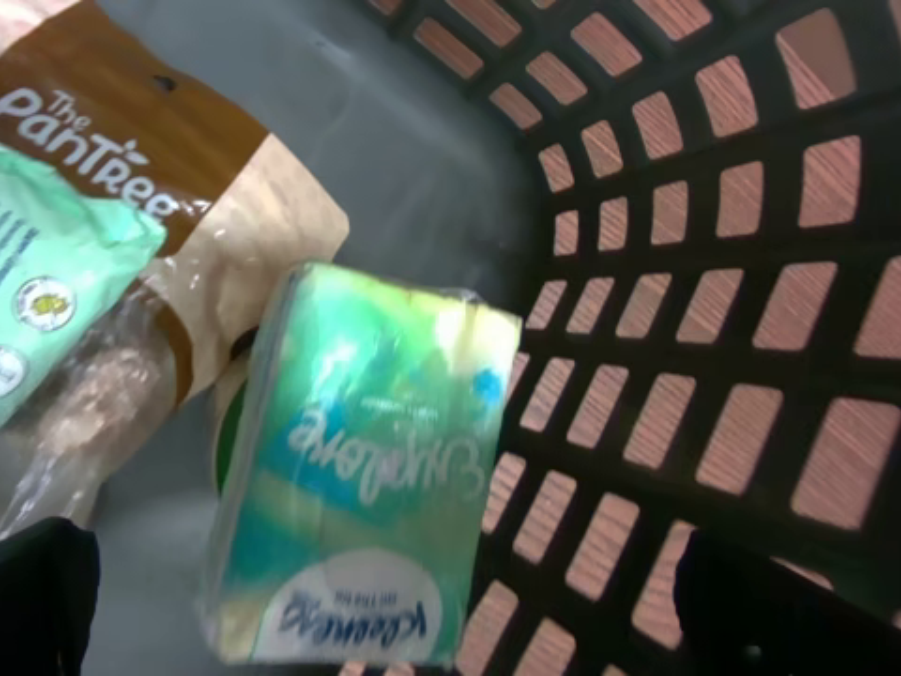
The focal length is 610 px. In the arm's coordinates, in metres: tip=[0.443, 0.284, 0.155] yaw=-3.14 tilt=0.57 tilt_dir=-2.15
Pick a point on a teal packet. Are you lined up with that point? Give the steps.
Teal packet: pixel (381, 363)
Spot straight below the gripper: (344, 523)
Offset right in the image ≈ 0.007 m
Offset up in the image ≈ 0.029 m
Image right, in the arm's axes = (cos(yaw), sin(yaw)) = (cos(-3.14), sin(-3.14)) = (-1.000, -0.002)
Image up, in the arm's axes = (-sin(yaw), cos(yaw)) = (0.002, -1.000)
Move = offset right * image right + offset up * image up = 0.007 * (-1.000, -0.002) + 0.029 * (0.002, -1.000) = (-0.007, -0.029) m
Goal = tip + move = (0.443, 0.284) + (-0.007, -0.029) = (0.436, 0.255) m
Distance to move = sqrt((-0.007)^2 + (-0.029)^2) = 0.030 m
Lined up (within 0.02 m)? 0.030 >= 0.02, so no
